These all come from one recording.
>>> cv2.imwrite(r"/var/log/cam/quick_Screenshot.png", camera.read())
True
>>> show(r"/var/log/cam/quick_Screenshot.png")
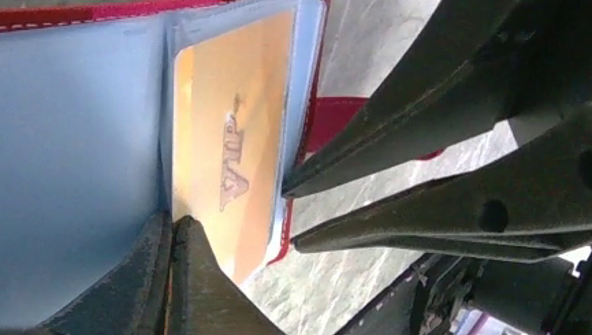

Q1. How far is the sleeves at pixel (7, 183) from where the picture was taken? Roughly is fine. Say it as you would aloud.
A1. one hundred ten millimetres

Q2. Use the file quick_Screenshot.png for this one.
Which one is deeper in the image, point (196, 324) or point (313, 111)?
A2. point (313, 111)

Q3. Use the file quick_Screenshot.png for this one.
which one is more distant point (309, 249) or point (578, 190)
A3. point (309, 249)

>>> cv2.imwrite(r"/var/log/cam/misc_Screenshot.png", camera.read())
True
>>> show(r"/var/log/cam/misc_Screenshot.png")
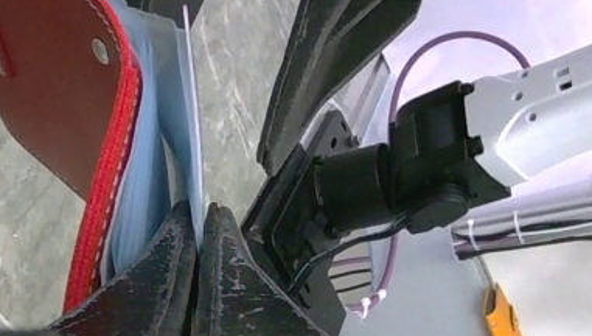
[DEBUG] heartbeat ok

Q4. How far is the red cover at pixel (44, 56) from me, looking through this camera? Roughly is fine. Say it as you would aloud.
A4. one hundred fifty-six millimetres

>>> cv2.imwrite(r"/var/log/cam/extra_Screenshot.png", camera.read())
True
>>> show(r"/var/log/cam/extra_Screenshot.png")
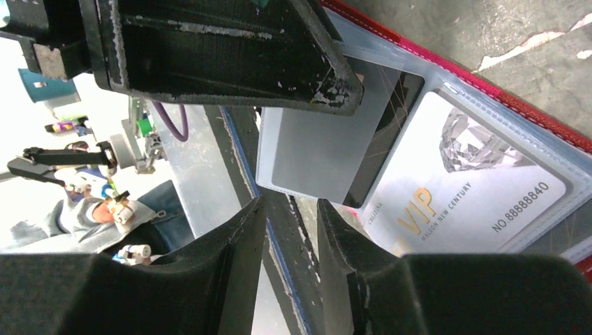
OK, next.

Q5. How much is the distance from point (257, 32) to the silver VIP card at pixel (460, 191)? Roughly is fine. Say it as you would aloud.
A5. ninety-three millimetres

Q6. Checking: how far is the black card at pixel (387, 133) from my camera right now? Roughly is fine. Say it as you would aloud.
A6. one hundred thirty-five millimetres

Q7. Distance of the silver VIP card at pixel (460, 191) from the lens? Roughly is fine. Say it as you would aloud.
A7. one hundred fourteen millimetres

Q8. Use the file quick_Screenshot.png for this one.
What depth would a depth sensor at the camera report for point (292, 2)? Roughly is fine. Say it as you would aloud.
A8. one hundred sixty-nine millimetres

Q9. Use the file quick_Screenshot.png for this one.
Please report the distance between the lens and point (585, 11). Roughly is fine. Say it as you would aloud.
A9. one hundred twenty-nine millimetres

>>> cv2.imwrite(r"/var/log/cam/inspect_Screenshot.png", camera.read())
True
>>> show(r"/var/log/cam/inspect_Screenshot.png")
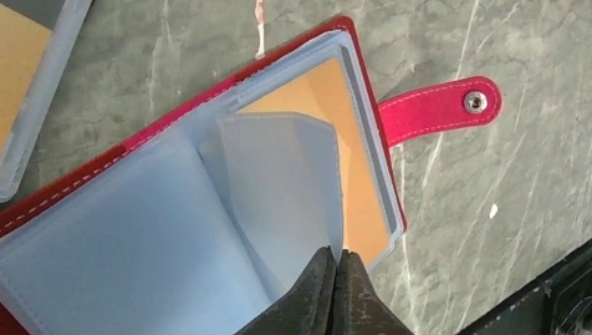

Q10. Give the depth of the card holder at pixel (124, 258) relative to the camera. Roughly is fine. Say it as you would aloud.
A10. one hundred fifty-seven millimetres

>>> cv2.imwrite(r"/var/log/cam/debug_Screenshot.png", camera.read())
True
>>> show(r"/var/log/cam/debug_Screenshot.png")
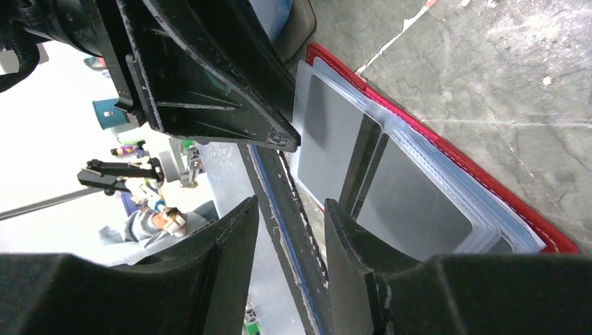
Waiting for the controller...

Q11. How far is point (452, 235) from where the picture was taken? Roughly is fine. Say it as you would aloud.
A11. one hundred nineteen millimetres

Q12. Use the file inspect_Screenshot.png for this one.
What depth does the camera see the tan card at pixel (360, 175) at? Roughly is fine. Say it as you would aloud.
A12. two hundred sixteen millimetres

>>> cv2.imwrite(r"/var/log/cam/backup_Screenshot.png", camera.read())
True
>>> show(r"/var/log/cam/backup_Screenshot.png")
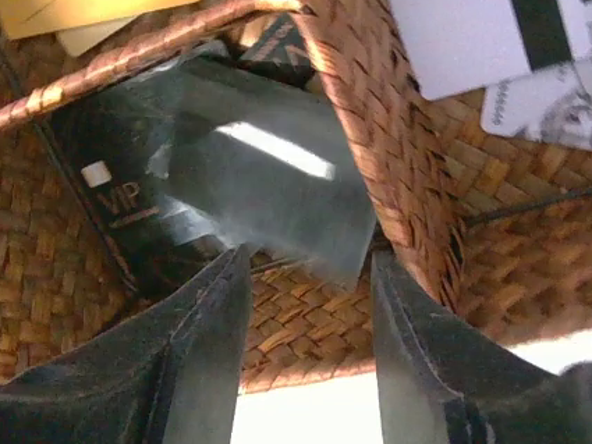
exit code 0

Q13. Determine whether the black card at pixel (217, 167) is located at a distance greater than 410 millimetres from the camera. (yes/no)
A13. no

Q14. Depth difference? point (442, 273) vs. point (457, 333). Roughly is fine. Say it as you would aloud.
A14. seventy-six millimetres

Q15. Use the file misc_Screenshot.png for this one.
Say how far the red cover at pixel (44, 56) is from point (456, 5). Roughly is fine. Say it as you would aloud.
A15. six hundred thirty-seven millimetres

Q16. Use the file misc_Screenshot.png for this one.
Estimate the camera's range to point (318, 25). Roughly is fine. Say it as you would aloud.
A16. one hundred seventy-four millimetres

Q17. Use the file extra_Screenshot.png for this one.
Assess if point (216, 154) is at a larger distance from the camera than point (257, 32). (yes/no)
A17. yes

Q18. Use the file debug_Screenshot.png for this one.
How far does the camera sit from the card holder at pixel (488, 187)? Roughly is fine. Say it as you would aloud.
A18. one hundred ten millimetres

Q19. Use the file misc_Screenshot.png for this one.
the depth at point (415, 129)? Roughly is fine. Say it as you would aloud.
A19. four hundred eighty-six millimetres

